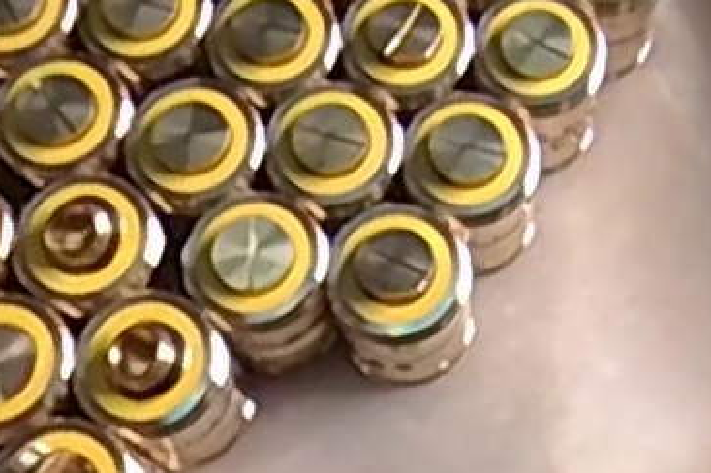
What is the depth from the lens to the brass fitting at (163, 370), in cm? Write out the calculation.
Edges: (91, 319), (236, 440)
True size across the view ≈ 5.4 cm
Size in the image = √((236 − 91)² + (440 − 319)²) = 189 px
Focal length ≈ 1400 px
Depth = focal length × true size ÷ size in the image = 1400 × 5.4 ÷ 189 = 40.0 cm
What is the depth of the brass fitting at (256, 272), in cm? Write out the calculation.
Edges: (260, 193), (262, 373)
True size across the view ≈ 5.3 cm
Size in the image = √((262 − 260)² + (373 − 193)²) = 180 px
Depth = focal length × true size ÷ size in the image = 1400 × 5.3 ÷ 180 = 41.2 cm
